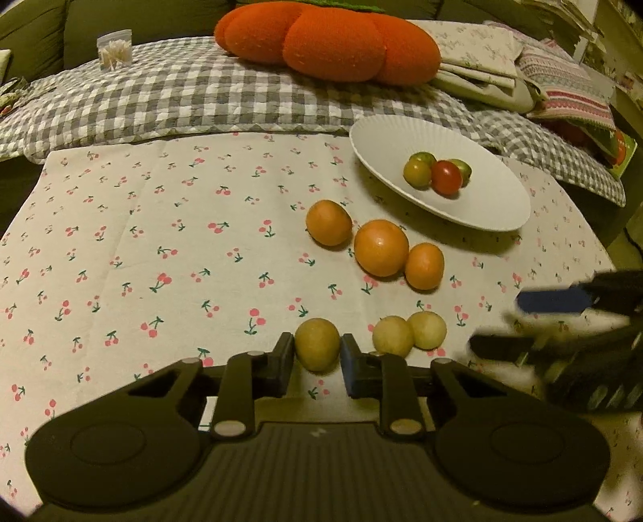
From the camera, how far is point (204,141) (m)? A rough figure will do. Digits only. 0.31
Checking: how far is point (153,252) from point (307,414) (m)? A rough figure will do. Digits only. 0.17
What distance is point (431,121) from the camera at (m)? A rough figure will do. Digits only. 0.37
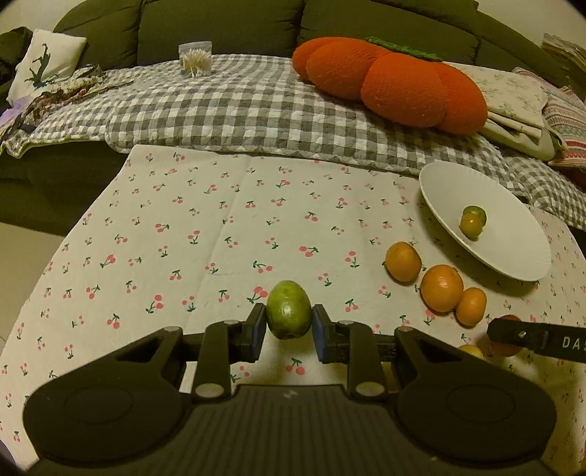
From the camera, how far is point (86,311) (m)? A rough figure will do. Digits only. 0.19
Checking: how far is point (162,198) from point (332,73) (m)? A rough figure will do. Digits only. 0.29
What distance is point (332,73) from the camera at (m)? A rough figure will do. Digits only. 0.33
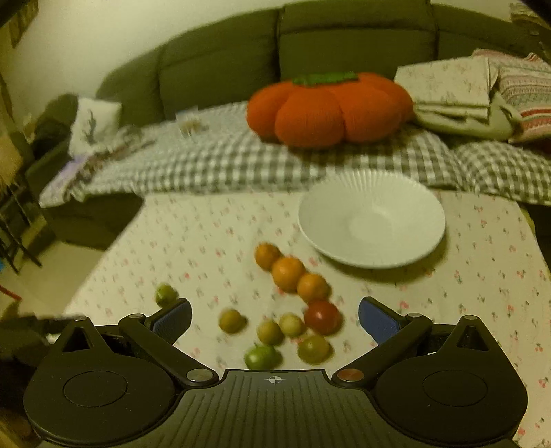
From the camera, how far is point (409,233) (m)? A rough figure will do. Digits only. 0.33
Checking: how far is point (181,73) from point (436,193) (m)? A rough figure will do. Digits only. 1.09
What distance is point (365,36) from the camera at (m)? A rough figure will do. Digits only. 0.64
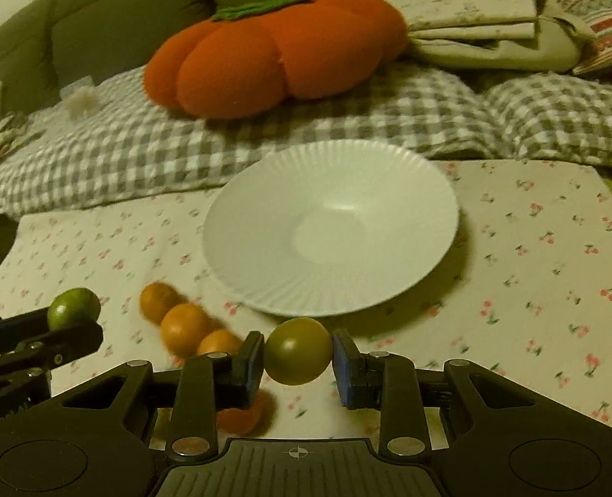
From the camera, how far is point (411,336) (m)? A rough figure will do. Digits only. 0.24
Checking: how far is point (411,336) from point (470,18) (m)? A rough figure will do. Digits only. 0.45
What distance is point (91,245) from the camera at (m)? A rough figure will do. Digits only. 0.40
